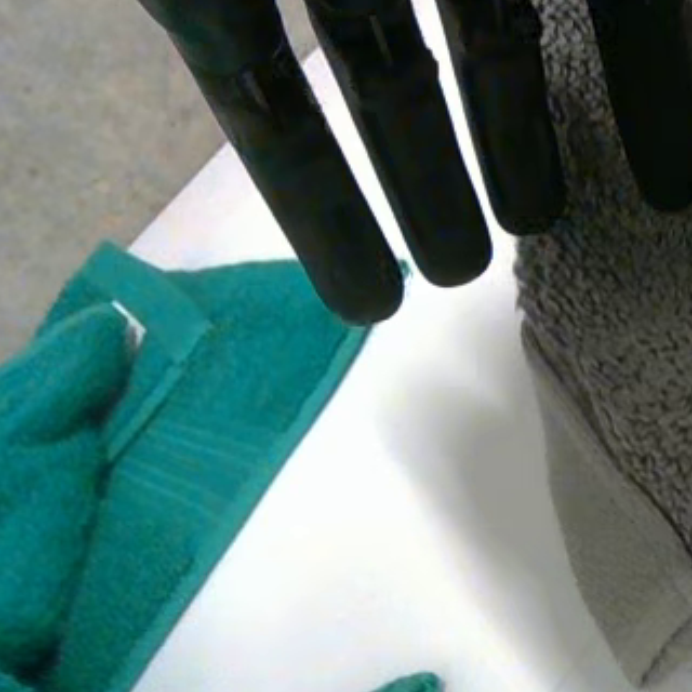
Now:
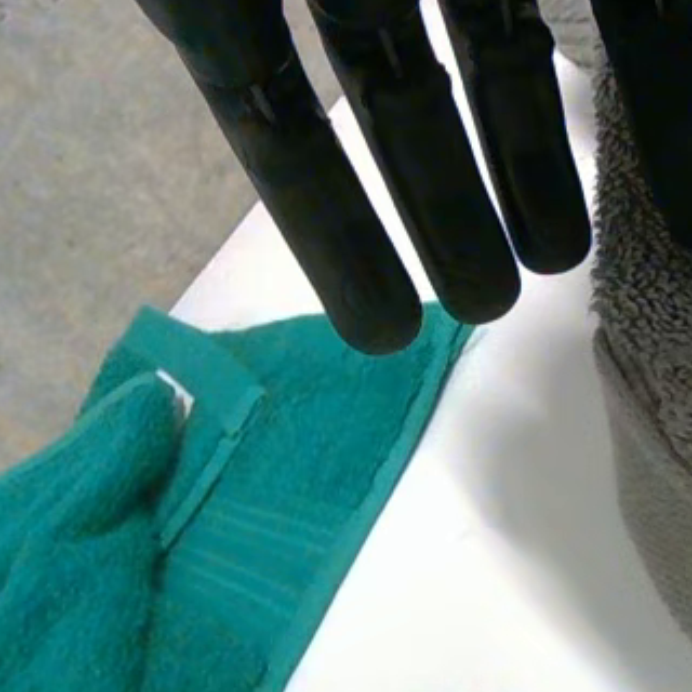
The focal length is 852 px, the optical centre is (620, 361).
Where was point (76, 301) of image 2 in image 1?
[35, 230]
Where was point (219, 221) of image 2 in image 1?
[181, 165]
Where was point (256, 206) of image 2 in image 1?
[218, 156]
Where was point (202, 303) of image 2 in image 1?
[158, 242]
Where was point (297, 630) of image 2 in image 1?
[222, 530]
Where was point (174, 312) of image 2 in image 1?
[132, 249]
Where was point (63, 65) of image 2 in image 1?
[37, 0]
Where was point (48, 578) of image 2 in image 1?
[2, 477]
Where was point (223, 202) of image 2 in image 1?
[186, 147]
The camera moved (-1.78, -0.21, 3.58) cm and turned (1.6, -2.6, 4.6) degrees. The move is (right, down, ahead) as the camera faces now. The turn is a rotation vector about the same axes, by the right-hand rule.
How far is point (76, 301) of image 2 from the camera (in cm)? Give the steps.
In image 1: (35, 230)
Lens distortion: too large to triangulate
Depth ≈ 51.3 cm
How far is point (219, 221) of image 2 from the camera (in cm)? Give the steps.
In image 1: (181, 165)
Lens distortion: small
Without the rotation = (181, 165) rotated by (-1.6, 2.6, -4.6) degrees = (218, 227)
Parallax in y = 227 − 221 = 6 px, too small to triangulate
Depth ≈ 54.6 cm
